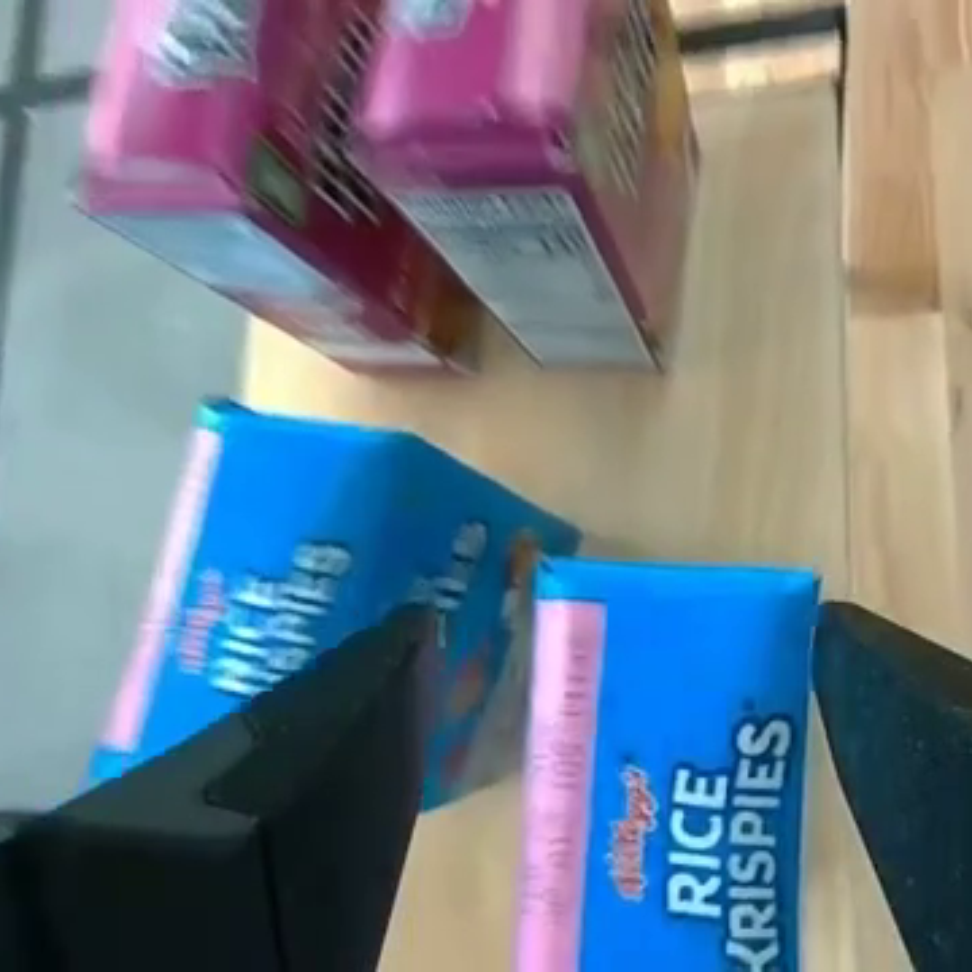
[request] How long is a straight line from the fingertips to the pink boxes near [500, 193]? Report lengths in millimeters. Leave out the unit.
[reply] 94
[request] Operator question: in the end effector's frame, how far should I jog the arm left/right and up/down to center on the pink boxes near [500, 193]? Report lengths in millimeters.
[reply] left by 21, up by 52
